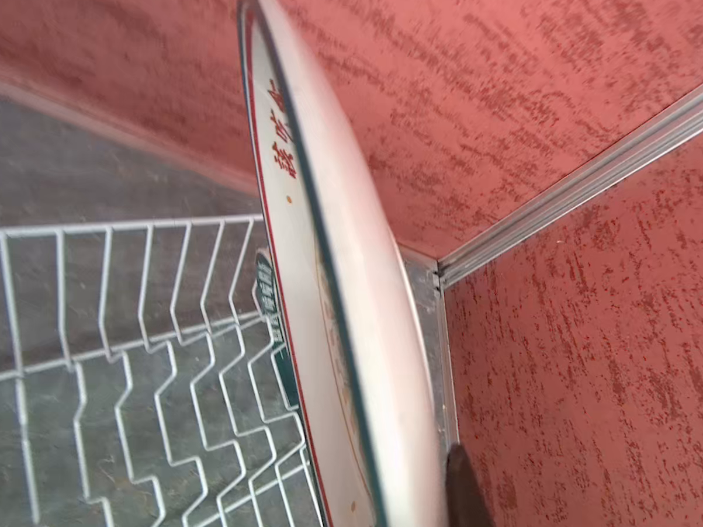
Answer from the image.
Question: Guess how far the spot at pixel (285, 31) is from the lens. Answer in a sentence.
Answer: Seen from the camera, the spot at pixel (285, 31) lies at a depth of 7 centimeters.

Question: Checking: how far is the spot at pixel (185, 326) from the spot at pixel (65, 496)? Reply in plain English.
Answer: Straight-line distance, the spot at pixel (185, 326) to the spot at pixel (65, 496): 14 centimeters.

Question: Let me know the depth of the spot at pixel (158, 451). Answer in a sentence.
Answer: The spot at pixel (158, 451) lies at roughly 37 centimeters from the camera.

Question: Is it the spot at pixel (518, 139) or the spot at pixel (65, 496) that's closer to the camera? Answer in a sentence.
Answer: Of the spot at pixel (65, 496) and the spot at pixel (518, 139), the one nearer the lens is the spot at pixel (65, 496).

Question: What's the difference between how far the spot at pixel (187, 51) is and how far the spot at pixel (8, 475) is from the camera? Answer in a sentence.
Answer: Measured from the camera, the spot at pixel (187, 51) sits behind the spot at pixel (8, 475) by 7 centimeters.

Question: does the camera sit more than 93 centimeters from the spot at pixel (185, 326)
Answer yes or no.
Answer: no

